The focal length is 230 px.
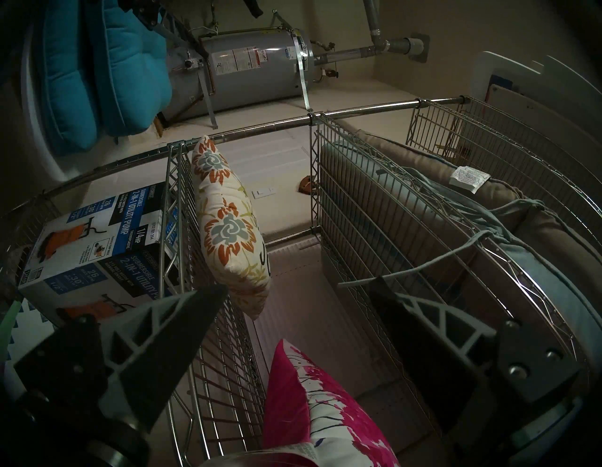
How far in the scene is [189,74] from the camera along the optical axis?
1.605 metres

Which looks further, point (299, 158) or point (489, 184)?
point (299, 158)

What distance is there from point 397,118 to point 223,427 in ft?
7.202

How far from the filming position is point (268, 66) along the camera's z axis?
1.814 m

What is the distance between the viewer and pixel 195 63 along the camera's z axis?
1.549 m

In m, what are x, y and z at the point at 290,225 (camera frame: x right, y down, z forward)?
(-0.036, -0.010, 1.018)

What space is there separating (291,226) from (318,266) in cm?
21.0

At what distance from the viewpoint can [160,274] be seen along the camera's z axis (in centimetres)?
24.1

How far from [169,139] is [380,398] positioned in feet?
6.878

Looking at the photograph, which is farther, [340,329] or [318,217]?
[318,217]

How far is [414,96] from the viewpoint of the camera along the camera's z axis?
7.411 feet

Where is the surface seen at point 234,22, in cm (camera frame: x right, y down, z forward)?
(-60.3, -193.5, 185.8)

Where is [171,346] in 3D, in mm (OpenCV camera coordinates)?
(-44, 41, 73)

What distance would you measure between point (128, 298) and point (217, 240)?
0.788 feet

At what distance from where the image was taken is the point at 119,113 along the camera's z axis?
12.69 inches

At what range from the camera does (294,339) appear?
754mm

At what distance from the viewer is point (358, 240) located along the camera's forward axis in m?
0.597

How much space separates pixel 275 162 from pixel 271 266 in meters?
0.755

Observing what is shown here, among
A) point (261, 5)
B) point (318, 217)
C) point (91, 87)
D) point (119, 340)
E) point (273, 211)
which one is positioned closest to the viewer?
point (119, 340)

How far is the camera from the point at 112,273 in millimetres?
345

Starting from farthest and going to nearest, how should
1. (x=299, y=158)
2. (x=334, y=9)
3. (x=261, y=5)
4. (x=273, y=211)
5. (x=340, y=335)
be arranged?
(x=334, y=9) > (x=261, y=5) > (x=299, y=158) > (x=273, y=211) > (x=340, y=335)

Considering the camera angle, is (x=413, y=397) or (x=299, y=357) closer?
(x=299, y=357)

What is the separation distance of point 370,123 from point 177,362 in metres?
1.990
